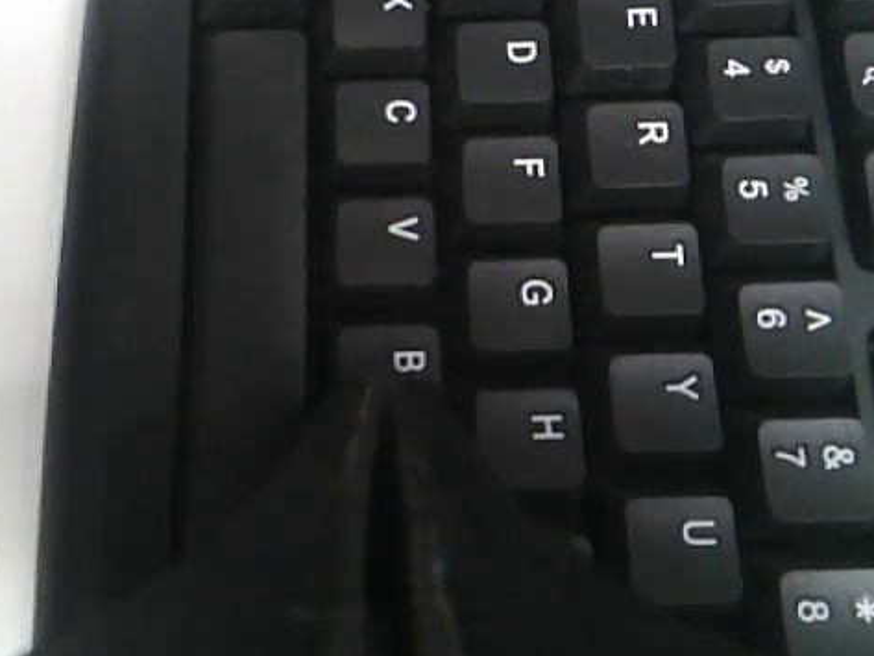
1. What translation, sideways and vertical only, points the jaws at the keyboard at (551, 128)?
Go 3 cm to the right and 4 cm up.
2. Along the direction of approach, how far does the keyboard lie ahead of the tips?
About 4 cm.
